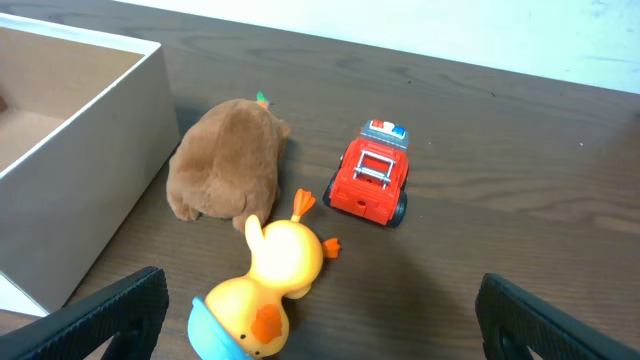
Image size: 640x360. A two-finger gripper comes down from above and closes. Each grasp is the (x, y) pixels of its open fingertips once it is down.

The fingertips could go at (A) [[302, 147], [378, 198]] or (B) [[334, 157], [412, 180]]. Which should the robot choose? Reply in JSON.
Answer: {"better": "B", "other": "finger_hits_object"}

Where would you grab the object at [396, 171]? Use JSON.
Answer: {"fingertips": [[330, 158], [414, 188]]}

